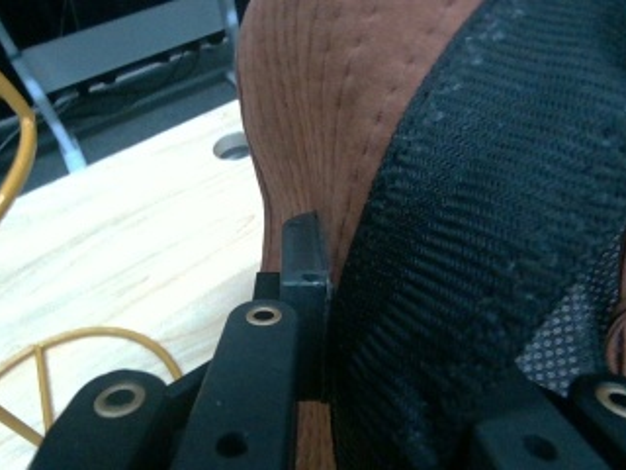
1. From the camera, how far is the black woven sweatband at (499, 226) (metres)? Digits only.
0.057
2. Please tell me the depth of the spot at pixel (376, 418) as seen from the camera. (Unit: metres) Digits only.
0.070
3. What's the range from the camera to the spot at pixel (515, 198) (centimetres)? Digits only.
5.7
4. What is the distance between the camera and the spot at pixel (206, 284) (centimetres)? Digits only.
31.2
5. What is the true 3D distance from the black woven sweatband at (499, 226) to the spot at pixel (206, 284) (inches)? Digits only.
11.0
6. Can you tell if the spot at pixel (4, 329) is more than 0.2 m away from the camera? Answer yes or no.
Yes.
